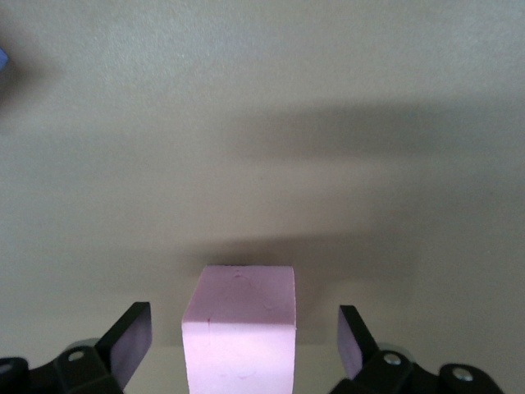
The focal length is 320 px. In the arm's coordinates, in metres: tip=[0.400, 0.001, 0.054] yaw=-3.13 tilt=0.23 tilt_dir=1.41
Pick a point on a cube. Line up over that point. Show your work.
Cube: pixel (240, 328)
Where the gripper would land: (254, 260)
Error right in the image ~ -0.004 m
Error up in the image ~ -0.012 m
Image right, in the arm's axes = (cos(yaw), sin(yaw)) = (cos(-3.13), sin(-3.13)) = (-1.000, -0.012)
Image up, in the arm's axes = (-sin(yaw), cos(yaw)) = (0.012, -1.000)
Move = error right * image right + error up * image up = -0.004 * (-1.000, -0.012) + (-0.012) * (0.012, -1.000) = (0.004, 0.012) m
Goal = tip + move = (0.400, 0.001) + (0.004, 0.012) = (0.404, 0.013) m
Length of the move = sqrt(0.004**2 + 0.012**2) = 0.013 m
Already lined up (within 0.02 m)? 0.013 < 0.02, so yes
